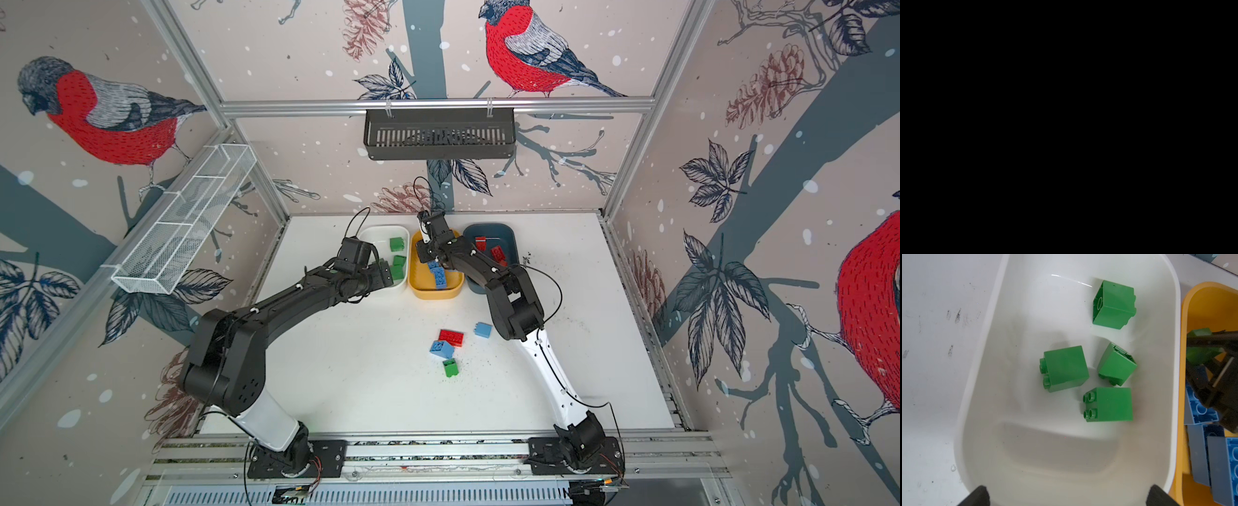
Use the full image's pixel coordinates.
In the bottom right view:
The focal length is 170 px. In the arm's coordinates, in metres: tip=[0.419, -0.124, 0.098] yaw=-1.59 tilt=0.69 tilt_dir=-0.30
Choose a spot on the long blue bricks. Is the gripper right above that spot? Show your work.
Long blue bricks: at (1233, 474)
Going straight down, the gripper lands at: (1047, 466)
Error right in the picture ≈ 0.180 m
Error up in the picture ≈ -0.008 m
Picture right, in the arm's axes = (cos(yaw), sin(yaw)) = (cos(-1.59), sin(-1.59)) = (-0.019, -1.000)
Picture up, in the arm's axes = (-sin(yaw), cos(yaw)) = (1.000, -0.019)
Move = error right * picture right + error up * picture up = 0.180 * (-0.019, -1.000) + (-0.008) * (1.000, -0.019) = (-0.011, -0.180) m
Goal = tip + move = (0.419, -0.124) + (-0.011, -0.180) = (0.408, -0.304) m
Length of the move = sqrt((-0.011)^2 + (-0.180)^2) = 0.180 m
Lined up (within 0.02 m)? 0.180 >= 0.02, so no
